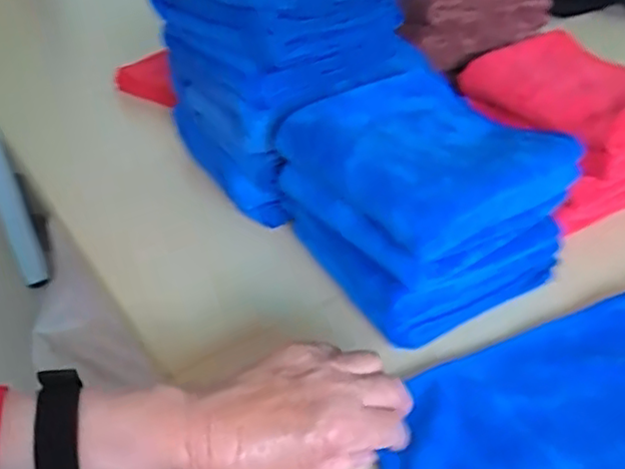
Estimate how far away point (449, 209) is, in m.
0.44
